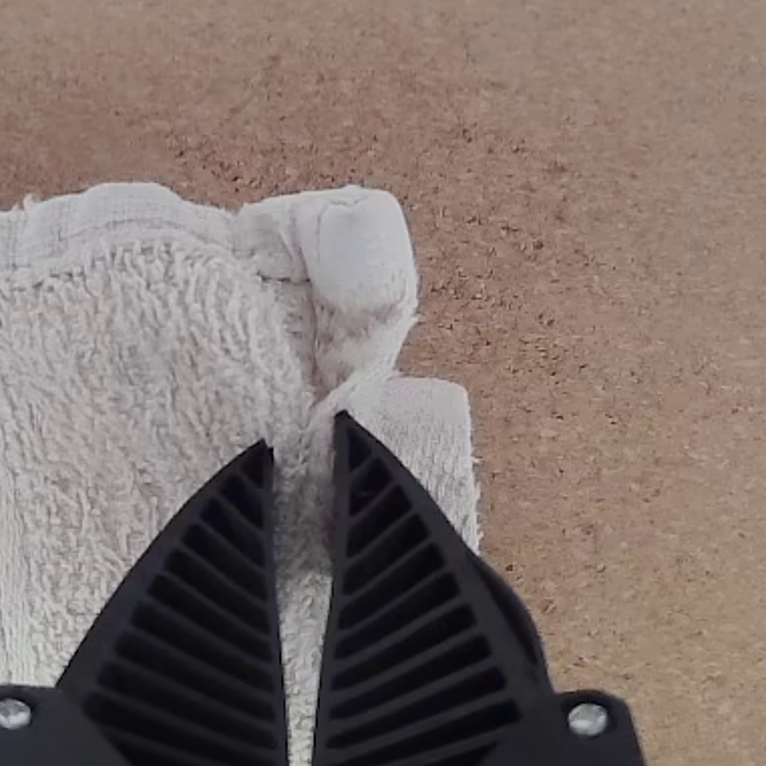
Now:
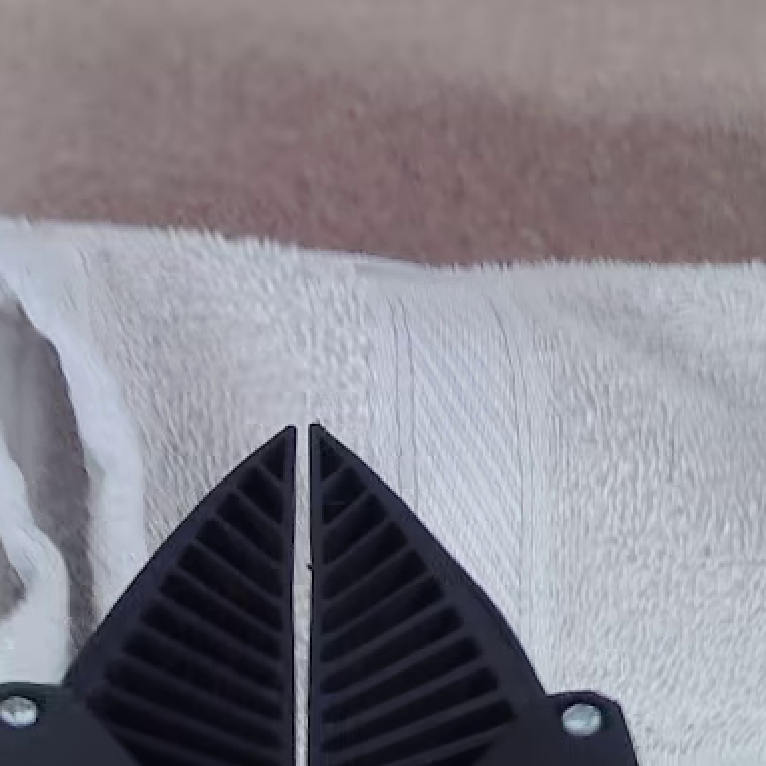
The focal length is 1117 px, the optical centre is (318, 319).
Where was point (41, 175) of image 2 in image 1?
out of view
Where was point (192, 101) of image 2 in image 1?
out of view
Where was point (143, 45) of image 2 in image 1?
out of view
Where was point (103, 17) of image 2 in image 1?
out of view
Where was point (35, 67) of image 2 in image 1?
out of view
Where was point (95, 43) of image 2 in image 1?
out of view
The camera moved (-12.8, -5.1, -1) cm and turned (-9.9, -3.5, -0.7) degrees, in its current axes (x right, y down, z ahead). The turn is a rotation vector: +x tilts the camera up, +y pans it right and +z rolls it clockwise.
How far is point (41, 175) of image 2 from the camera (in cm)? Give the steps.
In image 1: out of view, so can't triangulate
Depth ≈ 22.3 cm
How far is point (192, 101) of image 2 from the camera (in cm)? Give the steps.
In image 1: out of view, so can't triangulate
Depth ≈ 22.4 cm
